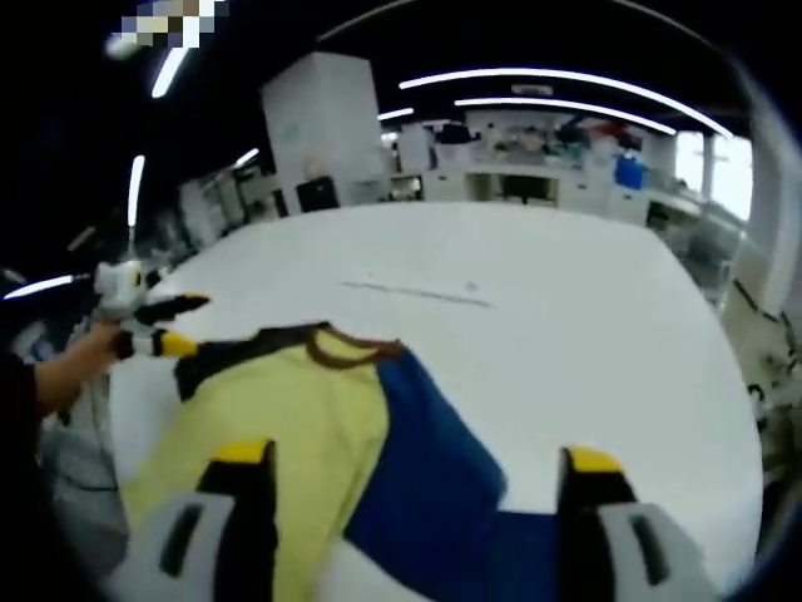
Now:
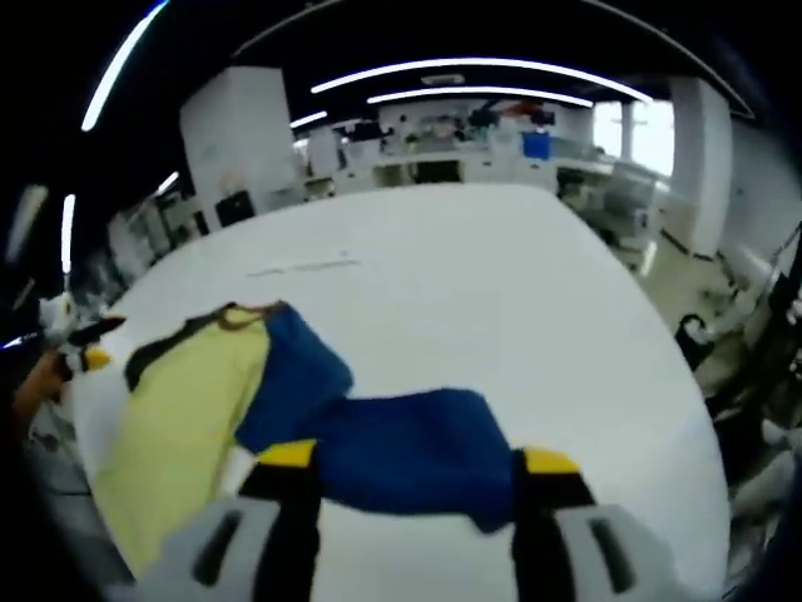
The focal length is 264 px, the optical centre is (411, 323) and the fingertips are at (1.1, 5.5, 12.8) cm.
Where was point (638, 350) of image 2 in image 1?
out of view
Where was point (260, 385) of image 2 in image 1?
[375, 469]
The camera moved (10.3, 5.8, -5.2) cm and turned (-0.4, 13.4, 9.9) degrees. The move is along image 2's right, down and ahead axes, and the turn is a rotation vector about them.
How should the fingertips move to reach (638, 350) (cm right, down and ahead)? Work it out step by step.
Match in image 1: out of view, so can't triangulate
Depth ≈ 18.2 cm
Right of the camera ≈ 21.6 cm
Down from the camera ≈ 2.6 cm
From the fingertips = (right, down, depth) - fingertips = (21.6, 2.6, 18.2) - (1.1, 5.5, 12.8) = (20.5, -2.9, 5.4) cm
Between the fingers? no
